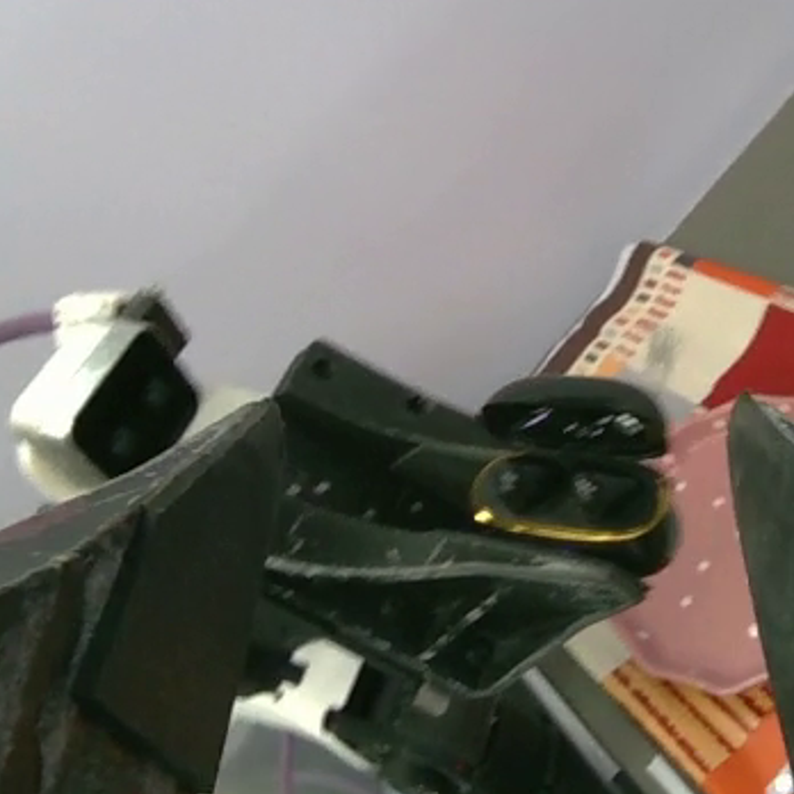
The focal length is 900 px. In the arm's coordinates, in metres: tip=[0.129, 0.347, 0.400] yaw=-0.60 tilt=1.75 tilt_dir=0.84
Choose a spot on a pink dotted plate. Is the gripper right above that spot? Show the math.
Pink dotted plate: at (694, 630)
Going straight down, the gripper lands: right of the image
Gap right in the image ≈ -0.122 m
Gap up in the image ≈ 0.195 m
Image right, in the arm's axes = (cos(yaw), sin(yaw)) = (cos(-0.60), sin(-0.60)) = (0.825, -0.565)
Image up, in the arm's axes = (-sin(yaw), cos(yaw)) = (0.565, 0.825)
Move = gap right × image right + gap up × image up = -0.122 × (0.825, -0.565) + 0.195 × (0.565, 0.825) = (0.010, 0.230) m
Goal = tip + move = (0.129, 0.347) + (0.010, 0.230) = (0.139, 0.577) m
Distance to move = √(0.010² + 0.230²) = 0.230 m
Lined up (within 0.02 m)? 0.230 ≥ 0.02, so no
